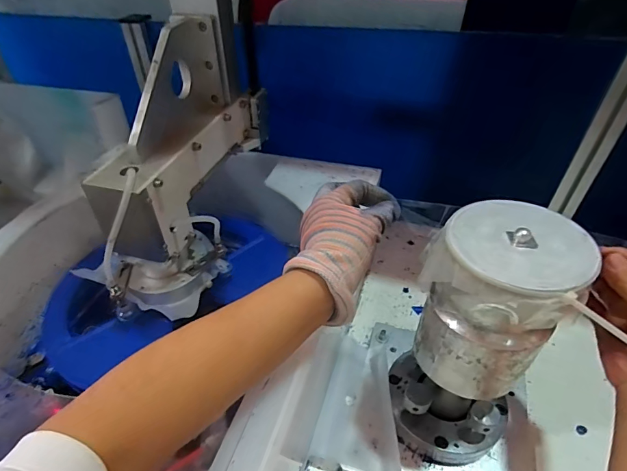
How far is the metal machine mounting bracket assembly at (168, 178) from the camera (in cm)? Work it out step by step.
Endpoints: (211, 16), (119, 307)
Actual span: about 36.4 cm
Span in pixels = sqrt((211 - 119)^2 + (307 - 16)^2) = 305 px
Focal length: about 390 px
Depth = focal length * actual span / span in pixels = 390 * 36.4 / 305 = 46.5 cm
